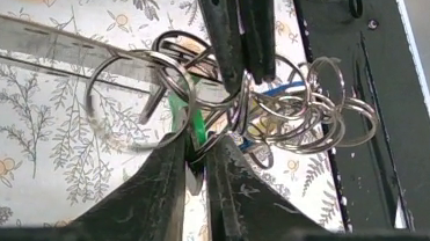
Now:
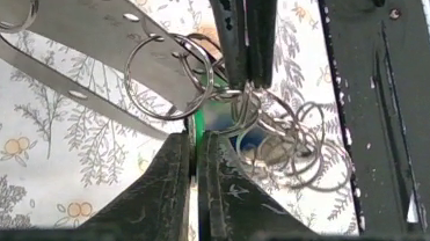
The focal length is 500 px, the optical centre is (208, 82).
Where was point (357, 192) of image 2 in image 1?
[343, 201]
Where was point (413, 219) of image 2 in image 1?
[401, 225]
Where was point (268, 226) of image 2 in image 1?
on the gripper
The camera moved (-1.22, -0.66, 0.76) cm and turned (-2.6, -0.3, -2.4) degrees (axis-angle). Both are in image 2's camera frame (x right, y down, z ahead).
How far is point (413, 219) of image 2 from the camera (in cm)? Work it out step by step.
Same point in image 1: (401, 225)
Lens distortion: small
Corrected for the turn = (401, 225) rotated by (2.6, 0.3, 2.4) degrees = (396, 209)
Shift in x = 396 - 413 = -17 px
Pixels from centre = 396 - 208 = 188 px
Depth = (focal length * move right - pixels from centre * move ahead) / shift = (500 * (-1.22) - 188 * 0.76) / (-17) = (-610 - 142.88) / (-17) = -752.88 / (-17) = 44.3 cm
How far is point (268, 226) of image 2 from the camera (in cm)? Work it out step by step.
Same point in image 1: it moves with the camera, so can't triangulate
Estimated depth: about 7.9 cm
